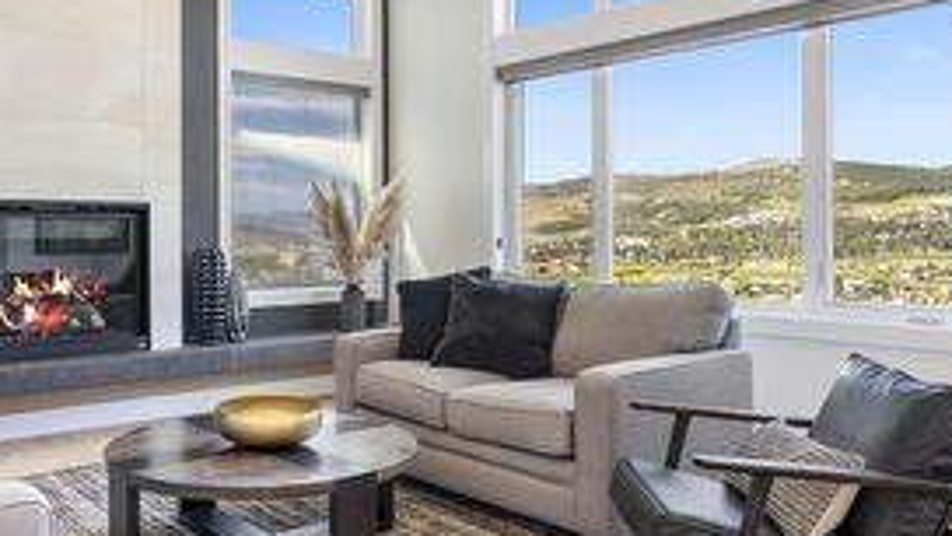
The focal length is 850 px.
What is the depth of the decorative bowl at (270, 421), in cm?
252.3
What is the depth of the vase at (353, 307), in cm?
534.0
